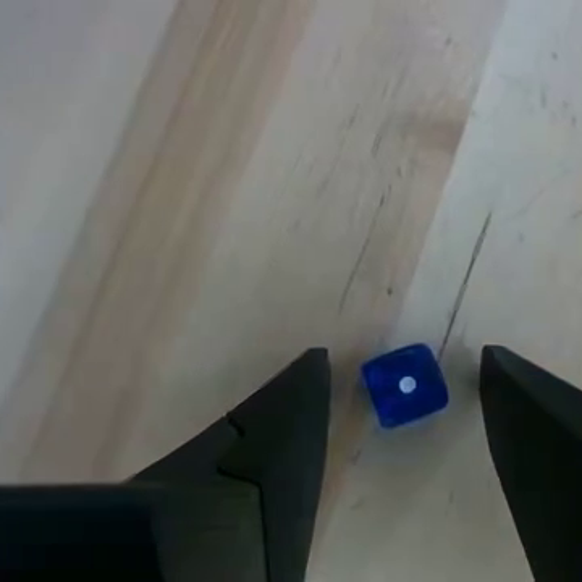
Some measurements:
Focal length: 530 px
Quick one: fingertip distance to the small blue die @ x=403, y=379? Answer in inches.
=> 0.4
